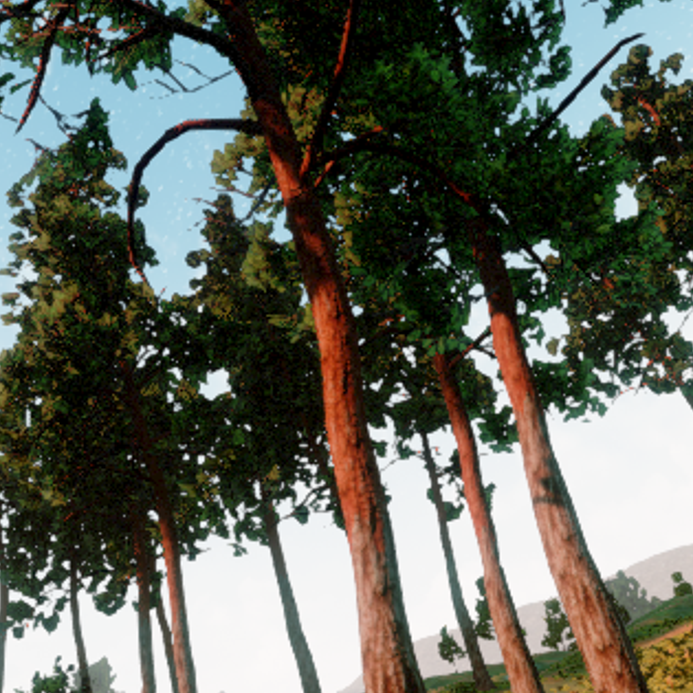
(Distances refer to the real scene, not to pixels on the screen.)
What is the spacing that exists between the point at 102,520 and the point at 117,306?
55.5 feet

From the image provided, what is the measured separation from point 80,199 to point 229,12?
2993cm

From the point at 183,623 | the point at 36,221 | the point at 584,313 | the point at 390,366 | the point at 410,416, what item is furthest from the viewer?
the point at 584,313

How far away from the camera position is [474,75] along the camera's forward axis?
64.3 ft

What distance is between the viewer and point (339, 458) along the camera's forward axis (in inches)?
274

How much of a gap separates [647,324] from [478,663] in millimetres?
29889

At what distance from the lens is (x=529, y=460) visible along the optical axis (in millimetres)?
12649

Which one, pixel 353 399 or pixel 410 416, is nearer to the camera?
pixel 353 399

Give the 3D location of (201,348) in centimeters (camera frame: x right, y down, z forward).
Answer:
(-598, 9, 2935)

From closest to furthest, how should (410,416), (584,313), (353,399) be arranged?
(353,399), (410,416), (584,313)

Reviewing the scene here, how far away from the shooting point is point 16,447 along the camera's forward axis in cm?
2871

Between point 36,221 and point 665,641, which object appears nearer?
point 665,641

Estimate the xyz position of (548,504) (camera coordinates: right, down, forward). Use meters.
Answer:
(3.52, 2.74, 12.13)

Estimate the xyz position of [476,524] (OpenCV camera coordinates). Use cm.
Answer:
(299, 408, 1609)

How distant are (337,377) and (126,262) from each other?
94.9ft

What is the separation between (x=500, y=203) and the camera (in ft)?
28.9

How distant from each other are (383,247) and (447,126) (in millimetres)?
1847

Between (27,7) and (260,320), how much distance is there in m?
30.4

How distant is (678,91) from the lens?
4080 centimetres

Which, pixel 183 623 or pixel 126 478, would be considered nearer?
pixel 183 623

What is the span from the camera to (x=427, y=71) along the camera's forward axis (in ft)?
26.4

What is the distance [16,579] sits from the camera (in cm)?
4237

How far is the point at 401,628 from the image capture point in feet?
20.6
